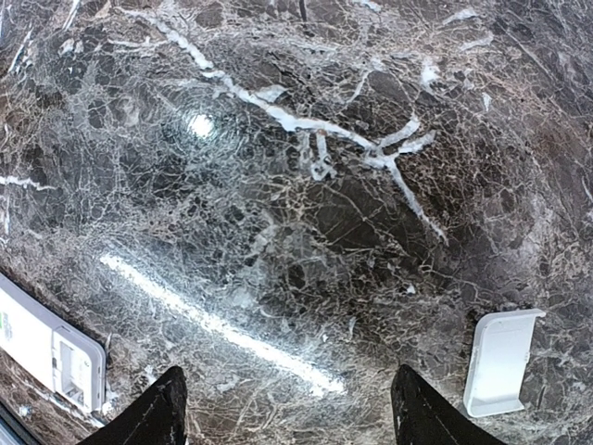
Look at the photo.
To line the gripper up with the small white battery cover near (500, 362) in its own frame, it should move 10.5 centimetres right and 2.7 centimetres down.
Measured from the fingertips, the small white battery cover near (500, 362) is 11.0 centimetres away.
